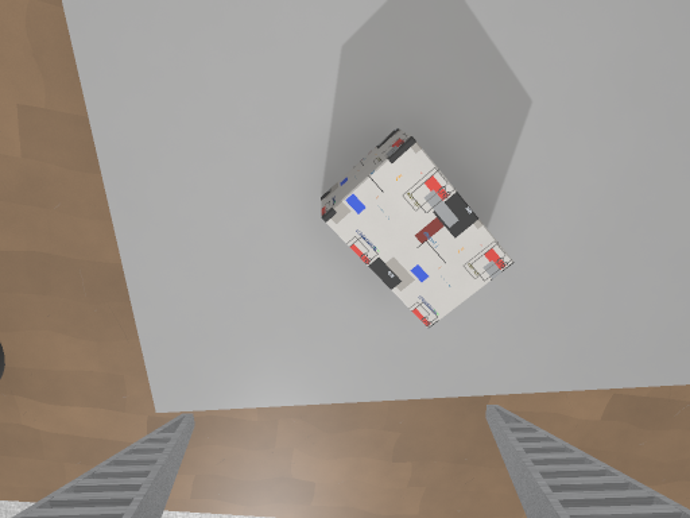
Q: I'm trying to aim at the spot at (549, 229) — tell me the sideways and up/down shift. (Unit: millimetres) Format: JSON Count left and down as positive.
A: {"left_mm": -144, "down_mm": -12}
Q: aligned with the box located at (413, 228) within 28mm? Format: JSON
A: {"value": false}
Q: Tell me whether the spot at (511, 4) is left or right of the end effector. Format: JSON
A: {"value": "right"}
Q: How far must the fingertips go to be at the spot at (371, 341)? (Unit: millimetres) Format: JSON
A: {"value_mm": 189}
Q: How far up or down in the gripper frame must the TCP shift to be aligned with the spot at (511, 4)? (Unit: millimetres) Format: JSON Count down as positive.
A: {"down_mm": -145}
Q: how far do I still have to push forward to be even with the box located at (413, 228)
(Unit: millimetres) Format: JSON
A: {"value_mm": 118}
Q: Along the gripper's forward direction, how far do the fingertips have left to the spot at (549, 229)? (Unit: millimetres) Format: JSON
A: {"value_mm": 171}
